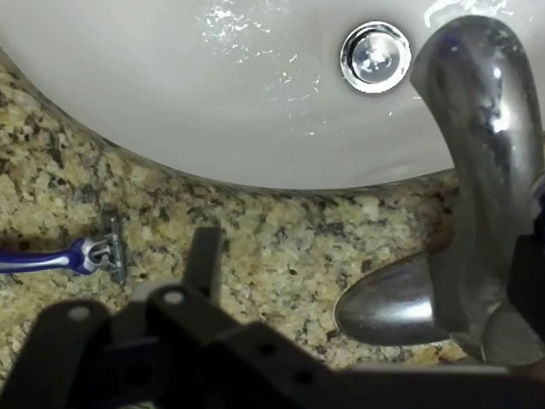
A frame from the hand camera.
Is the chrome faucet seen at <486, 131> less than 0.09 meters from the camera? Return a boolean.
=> False
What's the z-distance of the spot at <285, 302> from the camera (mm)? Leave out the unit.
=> 294
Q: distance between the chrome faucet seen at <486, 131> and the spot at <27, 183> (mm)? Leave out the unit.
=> 221
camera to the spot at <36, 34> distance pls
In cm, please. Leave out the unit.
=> 26.4
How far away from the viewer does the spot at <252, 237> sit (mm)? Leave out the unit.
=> 281
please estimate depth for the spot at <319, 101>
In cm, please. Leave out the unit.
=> 27.5
